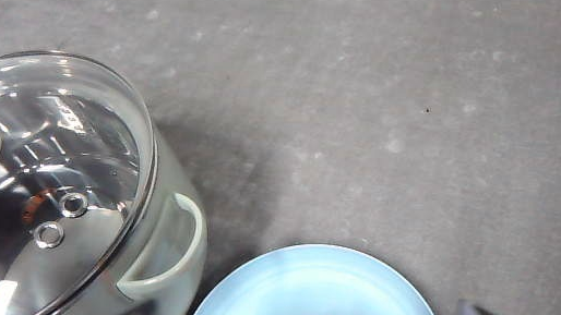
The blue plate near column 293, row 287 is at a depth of 408 millimetres.
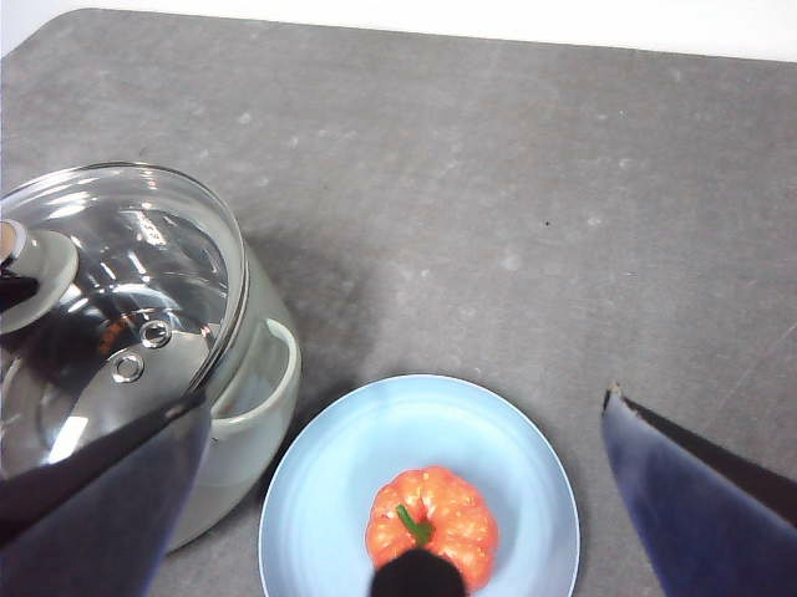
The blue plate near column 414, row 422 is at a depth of 409 millimetres.
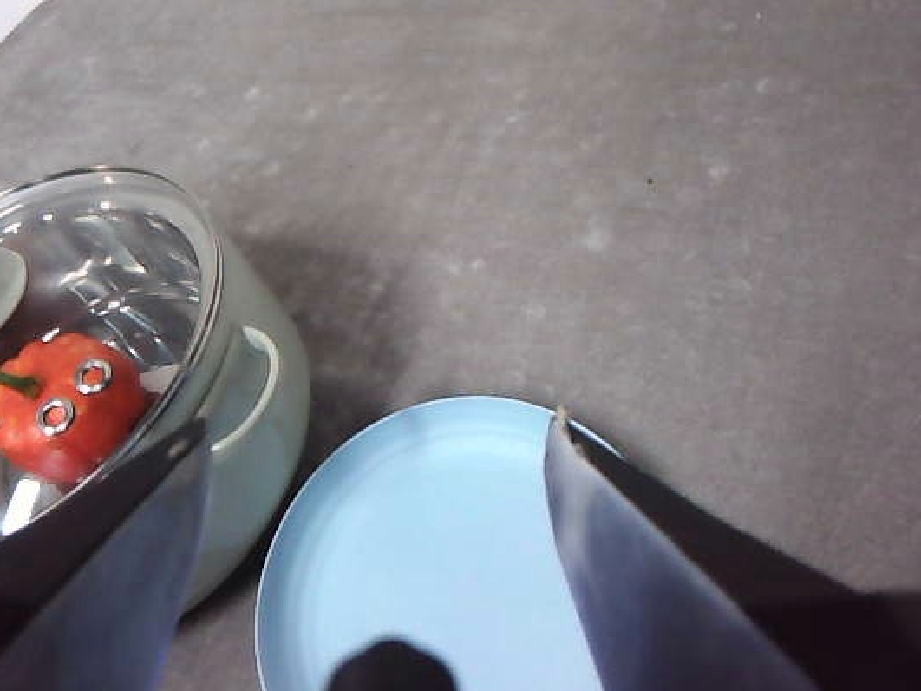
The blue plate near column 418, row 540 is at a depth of 403 millimetres.
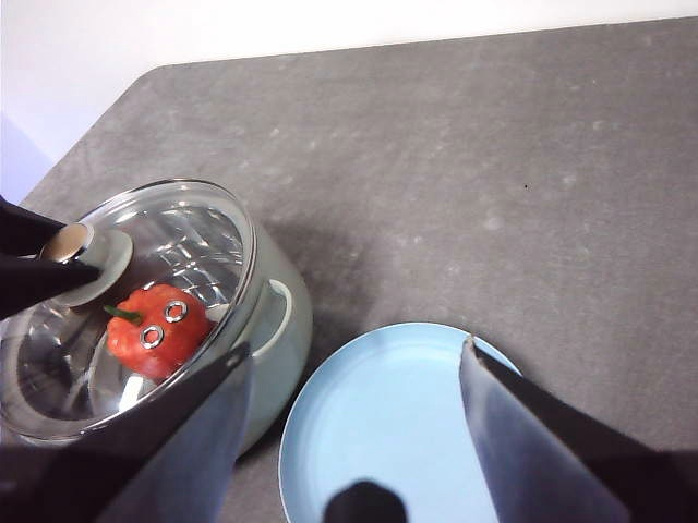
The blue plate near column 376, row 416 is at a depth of 403 millimetres.
